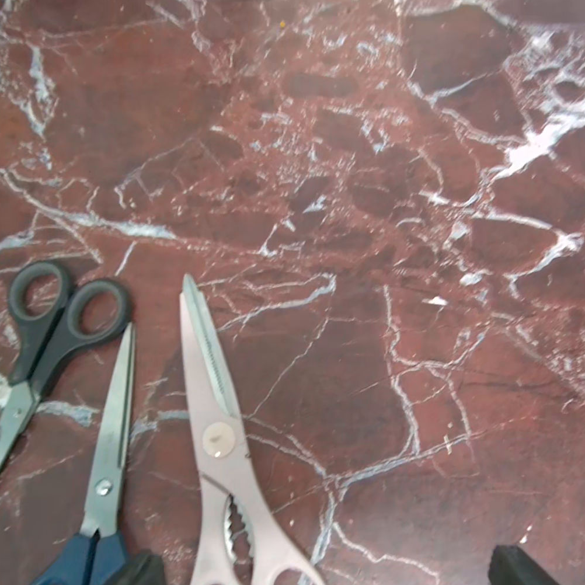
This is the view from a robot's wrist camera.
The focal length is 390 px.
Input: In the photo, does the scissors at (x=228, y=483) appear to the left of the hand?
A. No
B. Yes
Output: B. Yes
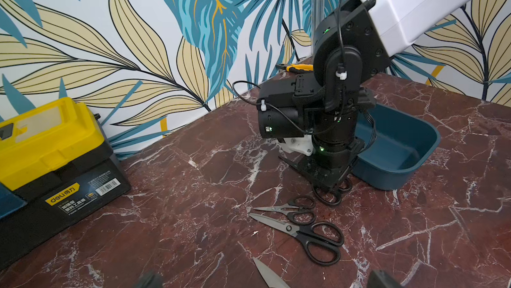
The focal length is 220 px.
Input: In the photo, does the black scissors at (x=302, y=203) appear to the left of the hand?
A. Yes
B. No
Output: B. No
